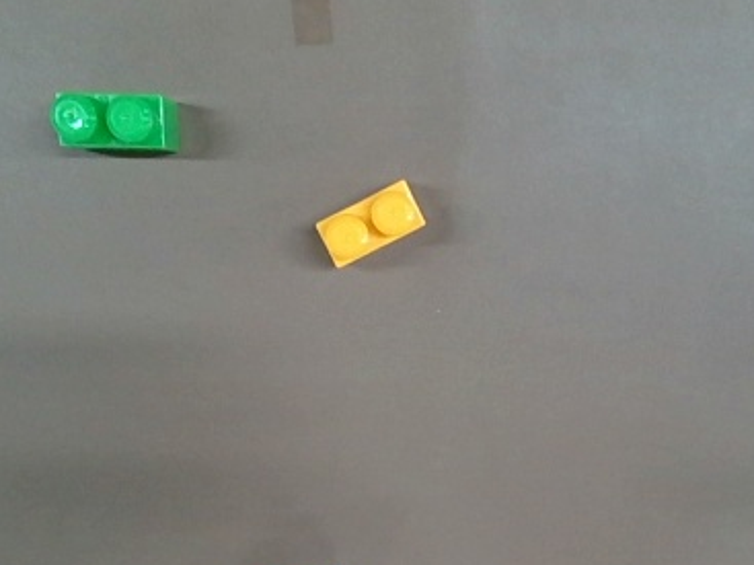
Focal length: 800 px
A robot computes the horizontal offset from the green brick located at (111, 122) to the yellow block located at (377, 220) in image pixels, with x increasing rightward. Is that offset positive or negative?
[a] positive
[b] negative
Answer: [a]
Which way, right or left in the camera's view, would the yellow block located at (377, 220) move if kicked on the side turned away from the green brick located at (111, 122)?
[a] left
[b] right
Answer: [a]
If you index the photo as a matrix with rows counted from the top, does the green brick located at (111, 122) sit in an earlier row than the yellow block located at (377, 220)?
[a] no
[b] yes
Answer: [b]
